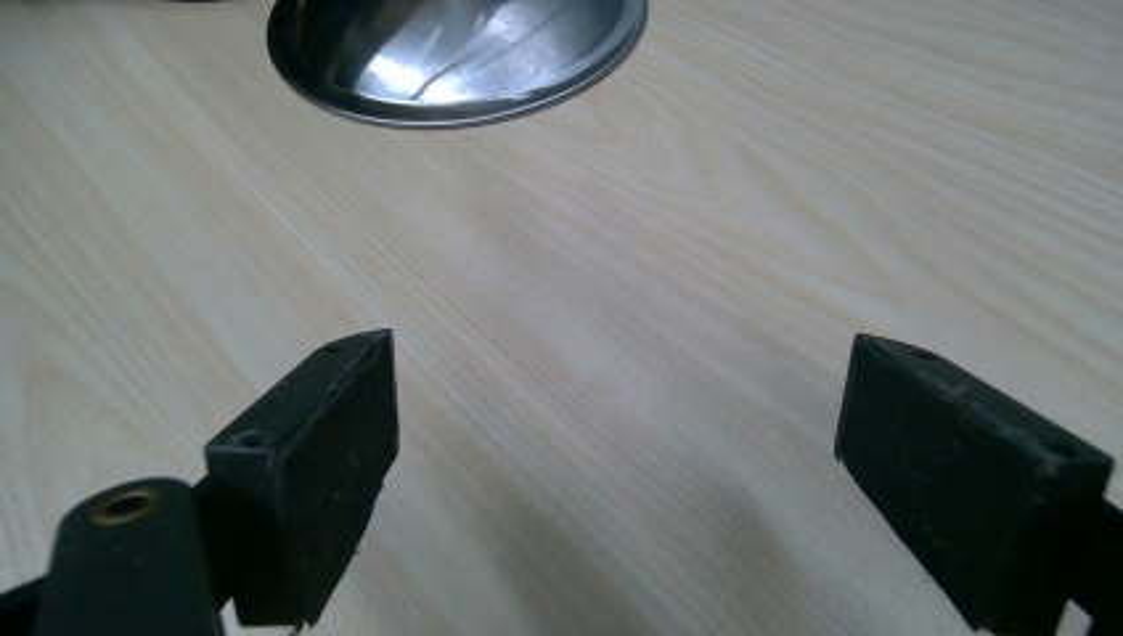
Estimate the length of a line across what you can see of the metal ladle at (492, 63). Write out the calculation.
True size ≈ 12.4 cm
Edges: (276, 63), (615, 63)
Size in the image = 615 - 276 = 339 px
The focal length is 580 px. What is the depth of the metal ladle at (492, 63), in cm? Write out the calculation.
Distance = focal length * true size / size in the image = 580 * 12.4 / 339 = 21.2 cm
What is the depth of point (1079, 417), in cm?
13.3
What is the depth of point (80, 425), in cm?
13.8
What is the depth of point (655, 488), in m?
0.127
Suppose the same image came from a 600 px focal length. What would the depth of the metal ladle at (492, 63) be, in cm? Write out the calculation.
Distance = focal length * true size / size in the image = 600 * 12.4 / 339 = 21.9 cm
